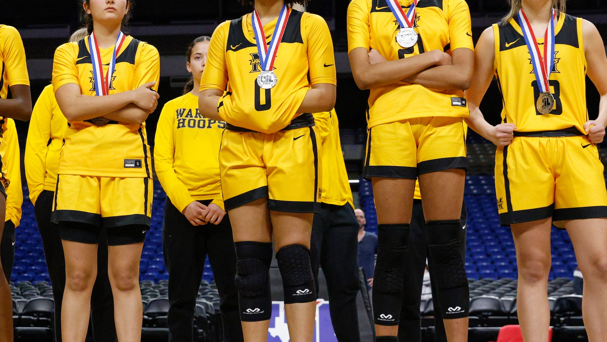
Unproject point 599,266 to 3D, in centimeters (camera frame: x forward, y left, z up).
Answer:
(369, -113, -36)

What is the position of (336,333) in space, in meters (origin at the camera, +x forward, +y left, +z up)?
(4.66, -0.16, -0.80)

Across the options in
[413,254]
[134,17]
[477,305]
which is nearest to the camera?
[413,254]

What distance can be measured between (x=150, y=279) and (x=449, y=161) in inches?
418

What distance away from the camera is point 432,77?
3791mm

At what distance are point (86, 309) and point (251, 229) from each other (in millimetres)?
835

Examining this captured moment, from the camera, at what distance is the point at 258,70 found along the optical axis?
382 centimetres

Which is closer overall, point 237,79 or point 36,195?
point 237,79

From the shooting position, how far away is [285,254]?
3765 millimetres

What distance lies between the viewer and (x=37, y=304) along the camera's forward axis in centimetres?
924

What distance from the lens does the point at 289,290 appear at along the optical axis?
12.3ft

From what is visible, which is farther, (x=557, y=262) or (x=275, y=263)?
(x=557, y=262)

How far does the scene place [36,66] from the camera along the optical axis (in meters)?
20.6

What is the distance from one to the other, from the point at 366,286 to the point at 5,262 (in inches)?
122

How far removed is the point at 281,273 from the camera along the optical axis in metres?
3.76

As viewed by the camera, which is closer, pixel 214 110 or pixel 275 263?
pixel 214 110

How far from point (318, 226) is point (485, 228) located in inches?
505

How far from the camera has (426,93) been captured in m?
3.79

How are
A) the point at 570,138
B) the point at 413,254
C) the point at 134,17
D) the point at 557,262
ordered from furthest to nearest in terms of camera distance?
the point at 134,17 > the point at 557,262 > the point at 413,254 > the point at 570,138

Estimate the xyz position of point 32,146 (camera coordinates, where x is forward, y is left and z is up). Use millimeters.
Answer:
(5233, 1563, 138)

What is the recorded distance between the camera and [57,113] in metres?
5.01

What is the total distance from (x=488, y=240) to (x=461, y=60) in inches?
514

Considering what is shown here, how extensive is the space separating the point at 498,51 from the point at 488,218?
14.3 meters
